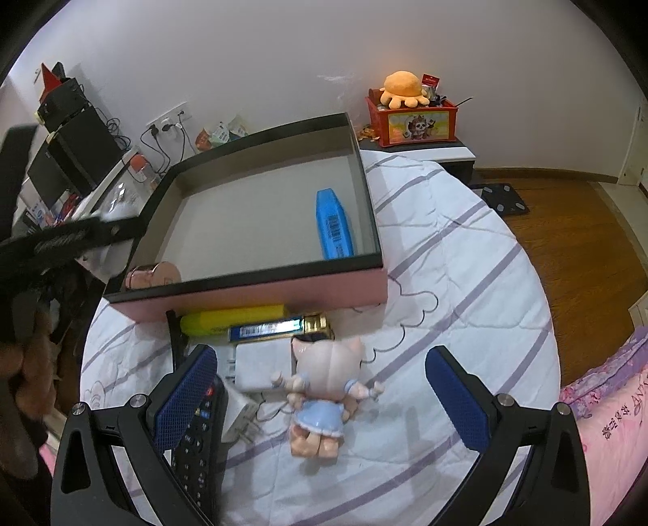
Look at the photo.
Question: At what distance from the camera does point 526,250 appear? Tell me briefly.
Answer: Roughly 0.892 m.

Question: Find how much deeper point 363,301 is than point 444,349 in this image. Tell me briefly.
Answer: By about 0.086 m.

Question: Say which is nearer to the lens: point 319,100 or point 443,420. Tell me briefly.
Answer: Point 443,420, by the look of it.

Question: How far apart are point 443,420 and point 282,383 in real space, point to point? Answer in a sentence.
Answer: That's roughly 0.106 m.

Question: please estimate depth for point 282,383
Answer in a sentence.
Answer: It's about 0.131 m away.

